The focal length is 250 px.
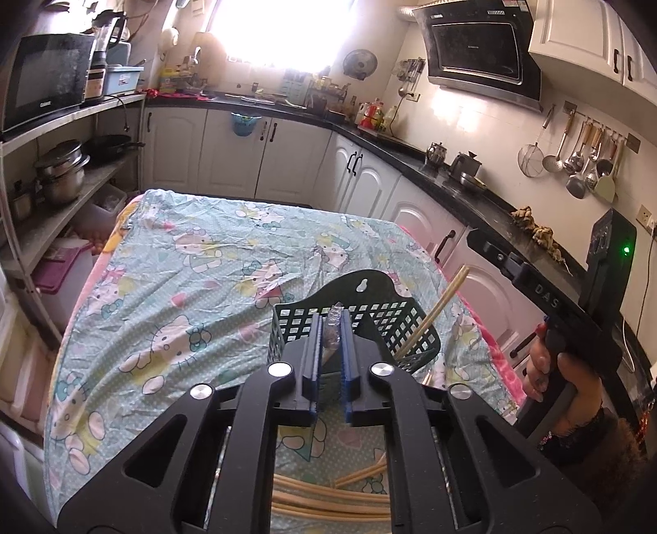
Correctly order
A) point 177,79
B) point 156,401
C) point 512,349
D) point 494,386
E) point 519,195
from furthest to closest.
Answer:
point 177,79, point 519,195, point 512,349, point 494,386, point 156,401

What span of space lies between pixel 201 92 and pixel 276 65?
709 millimetres

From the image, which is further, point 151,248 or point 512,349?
point 512,349

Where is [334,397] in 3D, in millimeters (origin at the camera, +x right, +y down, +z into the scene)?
(8, 152, 258)

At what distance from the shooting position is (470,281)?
645 millimetres

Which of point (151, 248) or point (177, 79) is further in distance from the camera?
point (177, 79)

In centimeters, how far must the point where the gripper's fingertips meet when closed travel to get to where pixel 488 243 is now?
15.7

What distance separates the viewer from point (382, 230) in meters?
0.732

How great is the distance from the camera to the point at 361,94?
6.073 ft

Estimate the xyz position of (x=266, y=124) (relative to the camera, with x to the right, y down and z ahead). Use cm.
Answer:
(-38.4, -85.7, 138.3)

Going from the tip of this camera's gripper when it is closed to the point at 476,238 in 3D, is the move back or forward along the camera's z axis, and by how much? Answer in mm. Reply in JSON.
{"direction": "forward", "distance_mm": 64}

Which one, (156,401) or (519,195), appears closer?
(156,401)

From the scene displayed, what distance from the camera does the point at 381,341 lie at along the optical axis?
0.257 meters

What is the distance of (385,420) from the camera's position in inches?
2.51

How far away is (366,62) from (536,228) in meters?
1.913

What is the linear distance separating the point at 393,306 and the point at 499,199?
1130 millimetres

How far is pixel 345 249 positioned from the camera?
57.1 centimetres

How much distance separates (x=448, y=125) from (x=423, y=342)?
157.2 centimetres

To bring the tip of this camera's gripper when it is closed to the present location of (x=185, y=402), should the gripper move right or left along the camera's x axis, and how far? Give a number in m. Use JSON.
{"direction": "left", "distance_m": 0.041}

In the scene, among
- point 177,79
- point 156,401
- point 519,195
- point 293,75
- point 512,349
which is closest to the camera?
point 156,401

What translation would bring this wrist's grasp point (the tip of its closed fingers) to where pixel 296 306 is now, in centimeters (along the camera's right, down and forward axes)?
(-3.0, 0.8, 10.9)

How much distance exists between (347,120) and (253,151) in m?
0.869

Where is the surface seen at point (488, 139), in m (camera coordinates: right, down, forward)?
(0.879, -0.667, 1.060)

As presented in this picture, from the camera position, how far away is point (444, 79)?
119.4 centimetres

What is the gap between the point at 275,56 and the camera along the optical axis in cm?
152.4

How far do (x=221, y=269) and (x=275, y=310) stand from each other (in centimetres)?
22.7

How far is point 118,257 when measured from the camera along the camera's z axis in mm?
337
